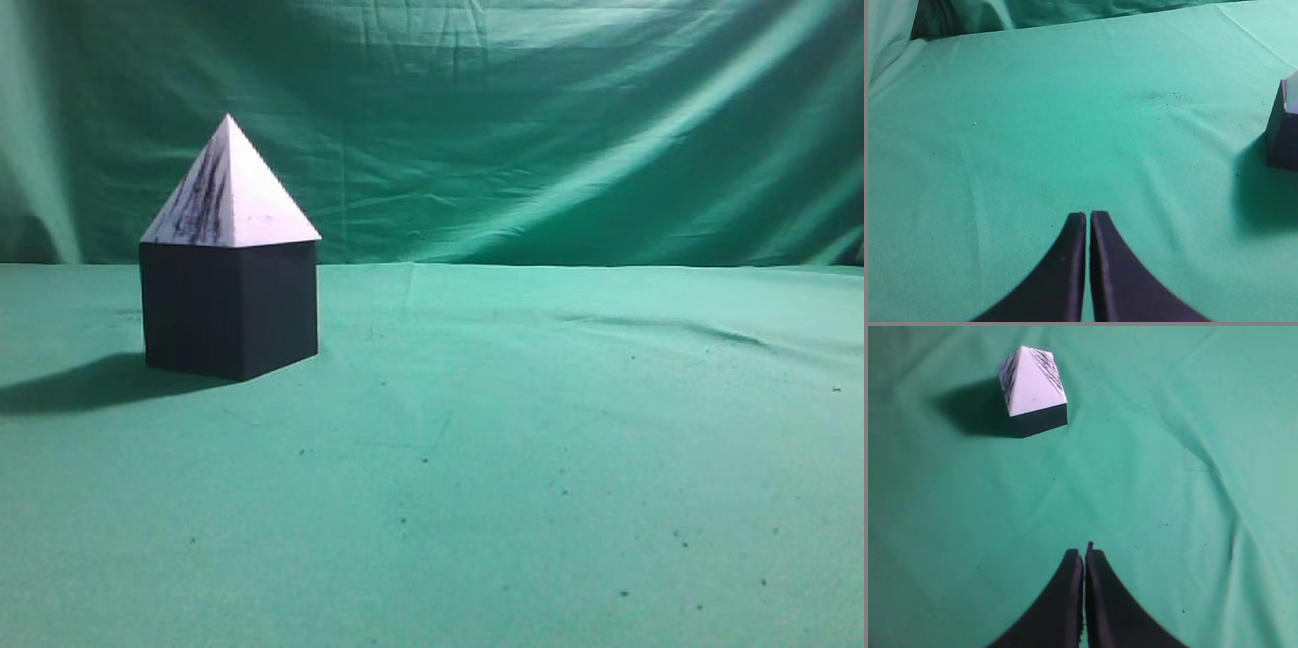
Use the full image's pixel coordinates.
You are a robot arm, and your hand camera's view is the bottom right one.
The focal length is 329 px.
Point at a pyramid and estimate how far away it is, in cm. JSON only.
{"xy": [1030, 386], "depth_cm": 31.4}
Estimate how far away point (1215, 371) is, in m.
0.434
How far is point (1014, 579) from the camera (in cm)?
34.6
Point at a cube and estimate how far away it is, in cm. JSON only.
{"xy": [1039, 420], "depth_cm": 35.5}
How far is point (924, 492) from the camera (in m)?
0.367
